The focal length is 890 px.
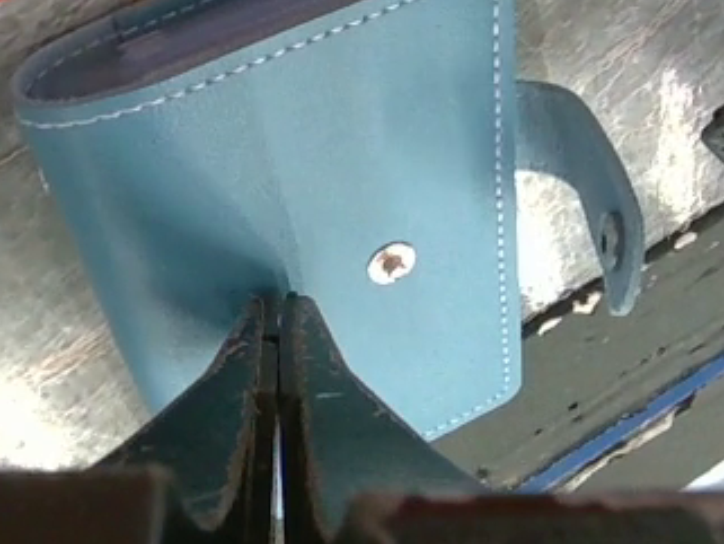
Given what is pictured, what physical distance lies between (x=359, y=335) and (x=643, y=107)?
0.086 meters

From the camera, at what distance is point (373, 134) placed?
136 mm

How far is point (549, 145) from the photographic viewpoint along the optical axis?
15.9 cm

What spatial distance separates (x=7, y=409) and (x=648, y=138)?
0.147m

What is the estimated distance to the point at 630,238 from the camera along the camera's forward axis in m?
0.150

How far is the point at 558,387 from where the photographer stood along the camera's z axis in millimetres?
241

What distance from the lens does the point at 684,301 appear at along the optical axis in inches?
9.81

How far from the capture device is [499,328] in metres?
0.181

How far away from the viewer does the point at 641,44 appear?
18.5cm

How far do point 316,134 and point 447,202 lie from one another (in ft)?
0.107

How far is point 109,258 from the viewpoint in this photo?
0.412 ft

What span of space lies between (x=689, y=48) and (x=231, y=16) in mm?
114

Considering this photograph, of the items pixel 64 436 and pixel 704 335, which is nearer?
pixel 64 436

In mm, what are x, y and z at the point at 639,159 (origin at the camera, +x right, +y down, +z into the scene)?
(63, -26, 206)

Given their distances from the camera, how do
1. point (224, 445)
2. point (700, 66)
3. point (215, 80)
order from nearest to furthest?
point (224, 445) < point (215, 80) < point (700, 66)

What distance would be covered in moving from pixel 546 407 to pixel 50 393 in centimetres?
13.7

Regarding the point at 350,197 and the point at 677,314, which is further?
the point at 677,314

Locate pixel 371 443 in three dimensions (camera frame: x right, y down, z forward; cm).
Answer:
(0.1, 1.7, 8.9)

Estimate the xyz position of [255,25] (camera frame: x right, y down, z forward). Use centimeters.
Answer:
(-1.5, -3.4, 12.0)

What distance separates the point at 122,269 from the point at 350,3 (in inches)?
1.98

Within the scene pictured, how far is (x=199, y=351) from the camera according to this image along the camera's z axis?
0.145m

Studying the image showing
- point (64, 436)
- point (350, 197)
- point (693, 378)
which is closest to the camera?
point (350, 197)

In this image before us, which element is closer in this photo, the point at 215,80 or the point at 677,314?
the point at 215,80
